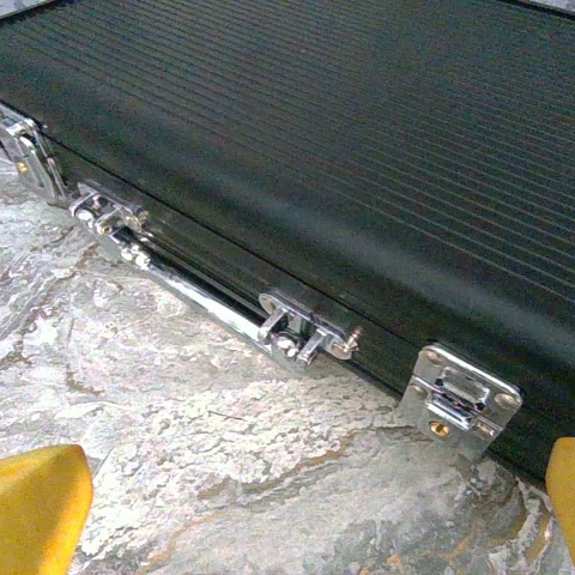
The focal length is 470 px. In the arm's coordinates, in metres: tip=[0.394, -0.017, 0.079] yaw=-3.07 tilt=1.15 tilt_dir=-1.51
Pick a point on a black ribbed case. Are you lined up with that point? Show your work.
Black ribbed case: at (350, 144)
Going straight down, the gripper lands at: (318, 540)
Gap right in the picture ~ 0.012 m
Gap up in the picture ~ 0.100 m
Picture right, in the arm's axes = (cos(yaw), sin(yaw)) = (cos(-3.07), sin(-3.07)) = (-0.997, -0.072)
Picture up, in the arm's axes = (-sin(yaw), cos(yaw)) = (0.072, -0.997)
Move = gap right * picture right + gap up * picture up = 0.012 * (-0.997, -0.072) + 0.100 * (0.072, -0.997) = (-0.005, -0.101) m
Target = tip + move = (0.394, -0.017) + (-0.005, -0.101) = (0.389, -0.118) m
Length of the move = sqrt((-0.005)**2 + (-0.101)**2) = 0.101 m
Lined up (within 0.02 m)? 0.101 >= 0.02, so no
